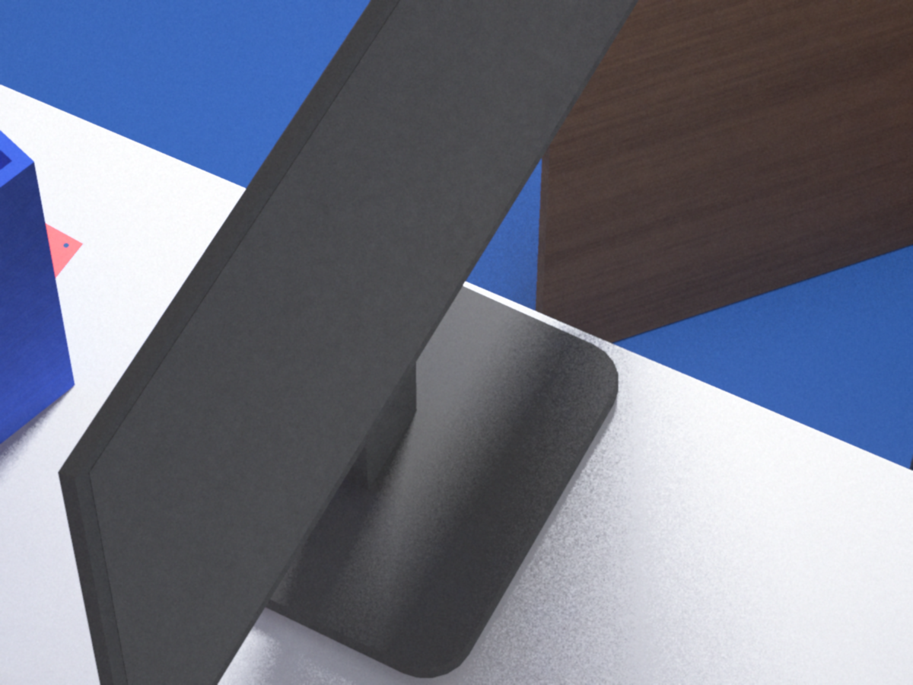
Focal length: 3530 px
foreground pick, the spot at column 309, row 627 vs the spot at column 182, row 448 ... spot at column 182, row 448
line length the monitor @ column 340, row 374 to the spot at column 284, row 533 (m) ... 0.1
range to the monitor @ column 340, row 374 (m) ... 1.7
